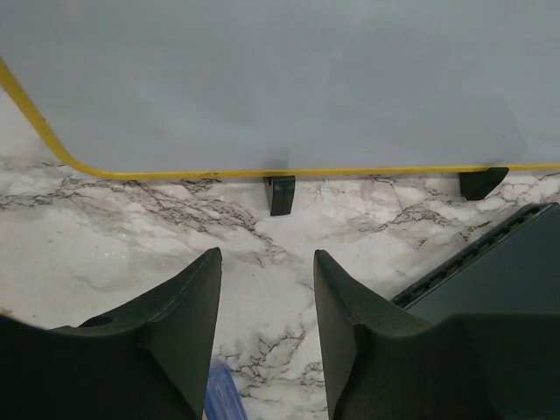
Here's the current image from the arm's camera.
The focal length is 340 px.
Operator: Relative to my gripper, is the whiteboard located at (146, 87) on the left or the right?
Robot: Left.
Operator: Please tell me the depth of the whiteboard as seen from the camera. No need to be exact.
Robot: 135 mm.
